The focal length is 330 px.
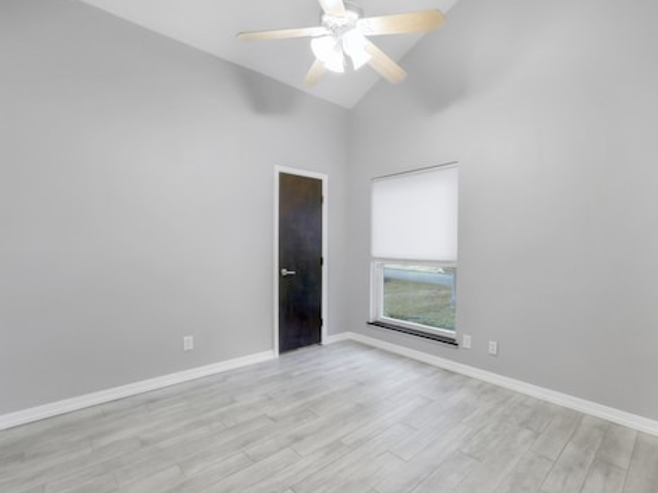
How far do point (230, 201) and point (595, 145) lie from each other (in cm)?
310

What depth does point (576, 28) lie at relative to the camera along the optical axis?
2.43 metres

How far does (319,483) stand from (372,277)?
2605 millimetres

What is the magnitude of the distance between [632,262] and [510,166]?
1142 millimetres

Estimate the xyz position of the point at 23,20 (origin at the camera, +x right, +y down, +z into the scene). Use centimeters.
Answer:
(-204, -151, 246)

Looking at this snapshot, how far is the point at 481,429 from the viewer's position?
211 centimetres

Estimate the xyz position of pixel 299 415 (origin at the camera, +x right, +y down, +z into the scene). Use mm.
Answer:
(-203, 1252, 2379)

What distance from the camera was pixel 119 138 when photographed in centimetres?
280

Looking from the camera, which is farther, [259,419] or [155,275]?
[155,275]

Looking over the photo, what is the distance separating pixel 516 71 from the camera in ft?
8.96

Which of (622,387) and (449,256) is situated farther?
(449,256)

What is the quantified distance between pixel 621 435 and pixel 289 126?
393cm

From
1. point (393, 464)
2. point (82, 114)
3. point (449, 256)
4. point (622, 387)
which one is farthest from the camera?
point (449, 256)

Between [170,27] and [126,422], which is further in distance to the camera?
[170,27]

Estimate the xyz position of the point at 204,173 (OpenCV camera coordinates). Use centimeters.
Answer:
(-113, -66, 320)

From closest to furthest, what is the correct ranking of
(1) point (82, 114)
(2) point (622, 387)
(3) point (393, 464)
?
1. (3) point (393, 464)
2. (2) point (622, 387)
3. (1) point (82, 114)

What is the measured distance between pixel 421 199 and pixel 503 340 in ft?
5.31

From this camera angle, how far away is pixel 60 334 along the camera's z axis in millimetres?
2534

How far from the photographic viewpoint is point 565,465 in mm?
1722

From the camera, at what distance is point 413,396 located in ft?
8.60

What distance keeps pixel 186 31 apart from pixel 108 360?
2.80m

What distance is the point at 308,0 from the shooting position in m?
3.00

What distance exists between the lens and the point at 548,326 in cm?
252
